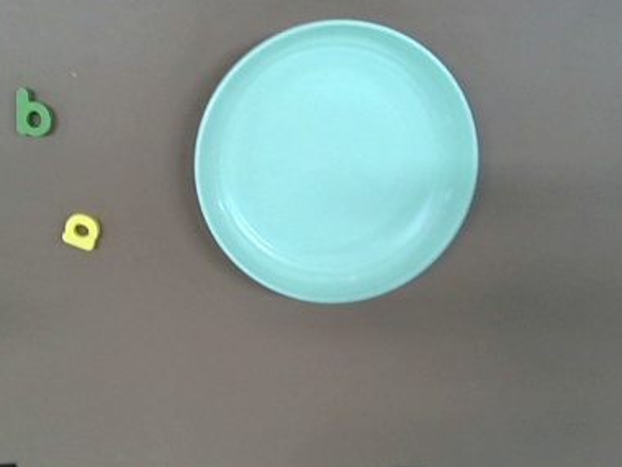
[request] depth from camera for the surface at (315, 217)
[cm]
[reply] 47.7 cm
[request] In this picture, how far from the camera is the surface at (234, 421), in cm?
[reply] 52.2 cm
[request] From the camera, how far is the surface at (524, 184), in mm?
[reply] 490 mm
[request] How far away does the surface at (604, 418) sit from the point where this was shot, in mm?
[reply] 552 mm
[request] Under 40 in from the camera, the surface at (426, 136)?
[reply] yes
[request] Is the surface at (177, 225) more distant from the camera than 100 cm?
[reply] no
